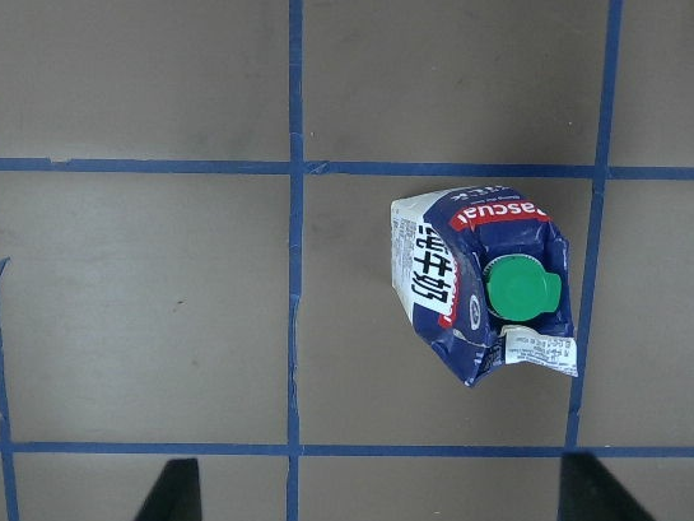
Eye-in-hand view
1. Quick one: depth of point (237, 463)? Roughly is fine.
51 cm
2. please estimate depth for point (423, 88)
Roughly is fine.
45 cm
3. Point (85, 223) is further than point (481, 247) by how much? Roughly is fine.
17 cm
4. distance from camera to point (273, 97)? Roughly is fine.
44 cm
5. From this vantage point, how far off is point (434, 13)? Roughly is fine.
44 cm
6. How far off is point (434, 13) from point (423, 88)? Roughly is fine.
5 cm
7. Depth of point (618, 221) from the viewer? Roughly is fine.
47 cm
